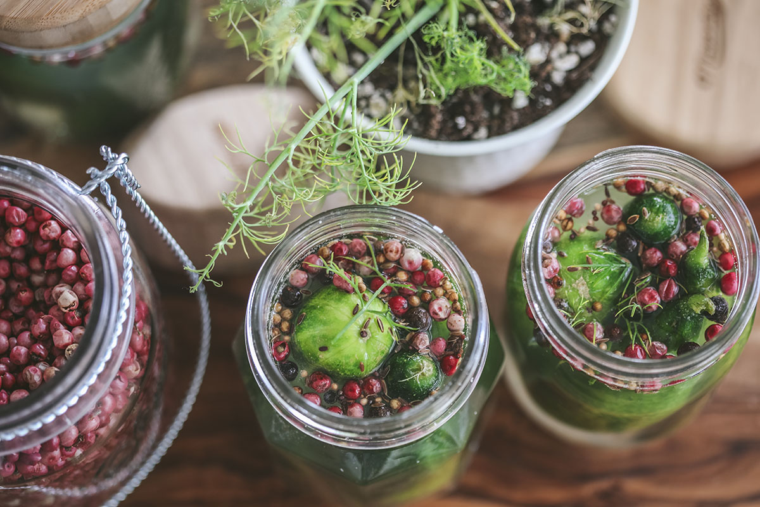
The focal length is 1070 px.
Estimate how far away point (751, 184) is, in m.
0.478
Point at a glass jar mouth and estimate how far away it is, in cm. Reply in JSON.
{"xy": [330, 419], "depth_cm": 33.6}
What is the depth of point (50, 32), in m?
0.377
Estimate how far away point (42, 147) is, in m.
0.484
